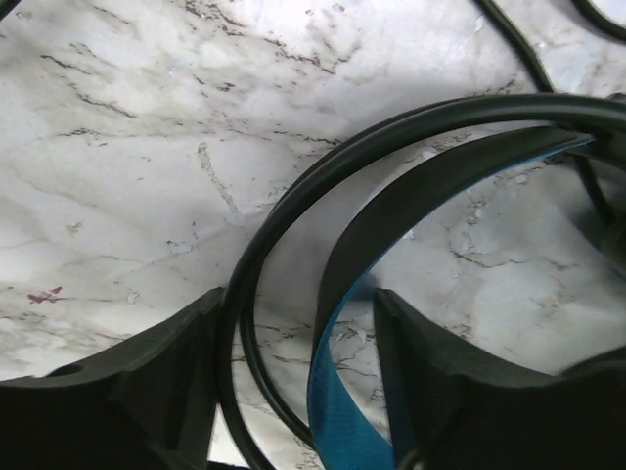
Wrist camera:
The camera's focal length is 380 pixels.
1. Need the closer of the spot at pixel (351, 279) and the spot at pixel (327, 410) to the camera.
the spot at pixel (351, 279)
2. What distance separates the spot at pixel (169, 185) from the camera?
13.2cm
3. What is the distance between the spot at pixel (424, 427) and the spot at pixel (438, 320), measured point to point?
9.0cm
